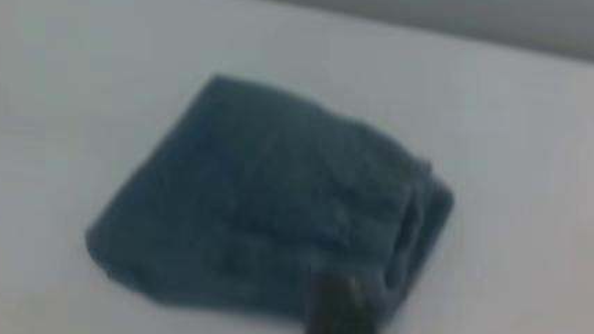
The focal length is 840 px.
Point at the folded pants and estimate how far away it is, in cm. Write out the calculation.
Pixel: (264, 204)
Opposite edges: (225, 309), (325, 109)
Size in the image = sqrt((325 - 225)^2 + (309 - 109)^2) = 224 px
Physical size ≈ 19.7 cm
Distance = focal length * physical size / size in the image = 840 * 19.7 / 224 = 73.9 cm
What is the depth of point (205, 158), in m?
0.724
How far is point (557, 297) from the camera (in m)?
0.665
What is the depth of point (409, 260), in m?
0.662
